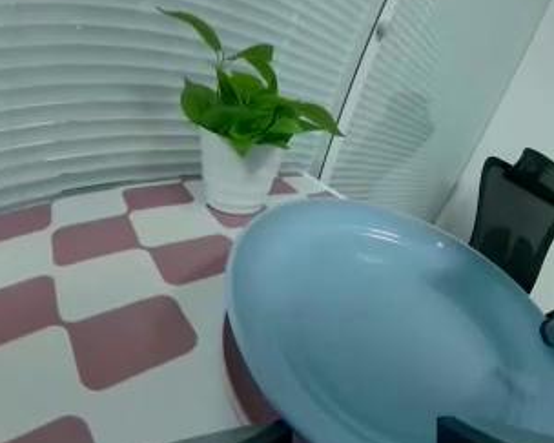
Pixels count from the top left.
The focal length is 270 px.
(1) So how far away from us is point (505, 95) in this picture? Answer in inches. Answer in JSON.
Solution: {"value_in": 44.3}
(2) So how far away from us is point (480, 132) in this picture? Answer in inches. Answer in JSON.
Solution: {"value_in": 47.1}
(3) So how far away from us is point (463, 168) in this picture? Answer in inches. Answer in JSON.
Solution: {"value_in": 52.6}
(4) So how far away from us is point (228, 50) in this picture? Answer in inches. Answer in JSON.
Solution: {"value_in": 16.5}
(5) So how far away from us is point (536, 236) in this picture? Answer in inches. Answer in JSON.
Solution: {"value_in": 35.8}
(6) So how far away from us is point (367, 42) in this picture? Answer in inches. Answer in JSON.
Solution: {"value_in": 20.4}
